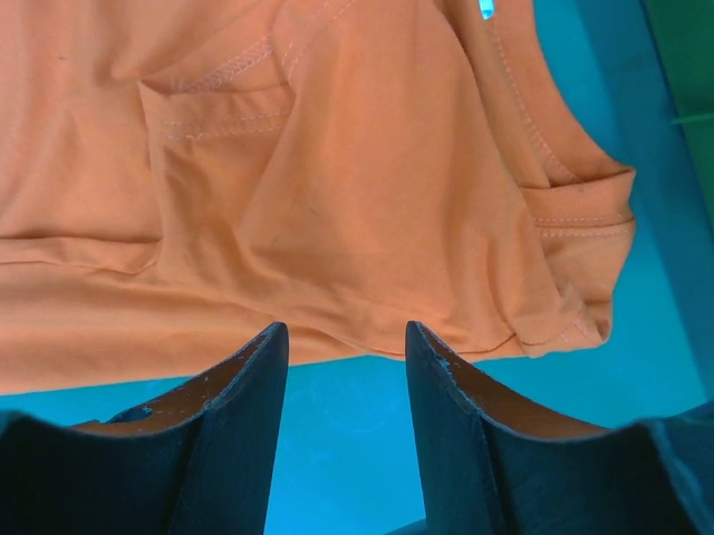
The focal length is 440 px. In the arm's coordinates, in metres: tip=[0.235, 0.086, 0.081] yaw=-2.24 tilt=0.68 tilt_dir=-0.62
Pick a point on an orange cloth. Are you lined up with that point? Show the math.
Orange cloth: at (343, 169)
Where the gripper would land if lowered straight down: (353, 286)
Offset right in the image ≈ -0.006 m
Offset up in the image ≈ 0.055 m
Image right, in the arm's axes = (cos(yaw), sin(yaw)) = (cos(-2.24), sin(-2.24)) = (-0.620, -0.784)
Image up, in the arm's axes = (-sin(yaw), cos(yaw)) = (0.784, -0.620)
Move = offset right × image right + offset up × image up = -0.006 × (-0.620, -0.784) + 0.055 × (0.784, -0.620) = (0.047, -0.029) m
Goal = tip + move = (0.235, 0.086) + (0.047, -0.029) = (0.282, 0.057) m
Distance to move = √(0.047² + (-0.029)²) = 0.055 m
Lined up (within 0.02 m)? 0.055 ≥ 0.02, so no
